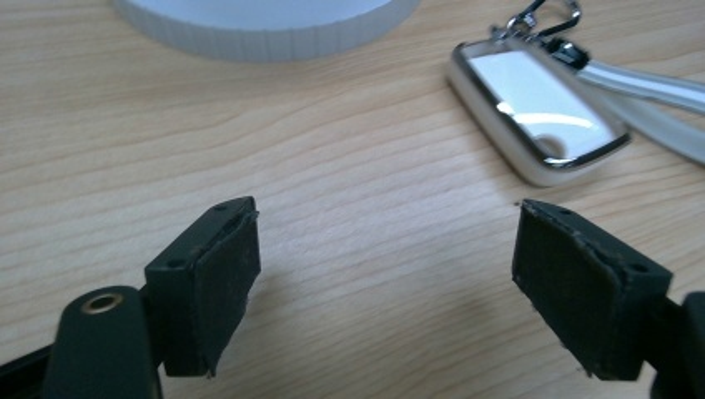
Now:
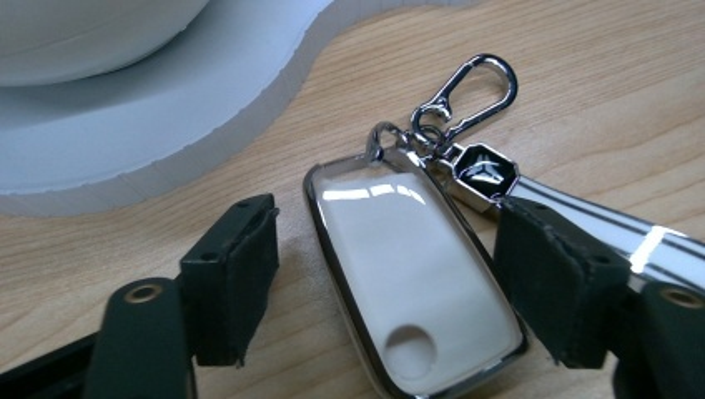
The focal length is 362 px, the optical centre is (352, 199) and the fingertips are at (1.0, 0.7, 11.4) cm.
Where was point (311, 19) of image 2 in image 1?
out of view
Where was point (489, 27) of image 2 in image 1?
out of view
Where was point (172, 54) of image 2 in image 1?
out of view
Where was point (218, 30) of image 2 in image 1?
out of view
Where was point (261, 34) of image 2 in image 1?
out of view
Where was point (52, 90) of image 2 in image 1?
out of view
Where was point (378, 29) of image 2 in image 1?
out of view
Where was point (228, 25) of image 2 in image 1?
out of view
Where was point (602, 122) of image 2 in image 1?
[640, 44]
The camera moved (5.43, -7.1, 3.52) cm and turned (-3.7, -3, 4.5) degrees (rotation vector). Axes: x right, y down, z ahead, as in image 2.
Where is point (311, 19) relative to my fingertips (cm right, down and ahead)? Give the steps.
In image 1: out of view, so can't triangulate
Depth by eye ≈ 13.3 cm
Right of the camera = (x - centre x) * depth / focal length = (311 - 352) * 13.3 / 362 = -1.5 cm
Down from the camera = (y - centre y) * depth / focal length = (19 - 199) * 13.3 / 362 = -6.6 cm
Offset = (right, down, depth) - fingertips = (-1.5, -6.6, 13.3) - (1.0, 0.7, 11.4) = (-2.5, -7.3, 1.9) cm
Would the fingertips close on that exact spot? no
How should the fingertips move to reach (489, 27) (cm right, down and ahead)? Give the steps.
In image 1: out of view, so can't triangulate
Depth by eye ≈ 14.9 cm
Right of the camera = (x - centre x) * depth / focal length = (489 - 352) * 14.9 / 362 = 5.6 cm
Down from the camera = (y - centre y) * depth / focal length = (27 - 199) * 14.9 / 362 = -7.1 cm
Offset = (right, down, depth) - fingertips = (5.6, -7.1, 14.9) - (1.0, 0.7, 11.4) = (4.6, -7.8, 3.5) cm
Would the fingertips close on that exact spot? no
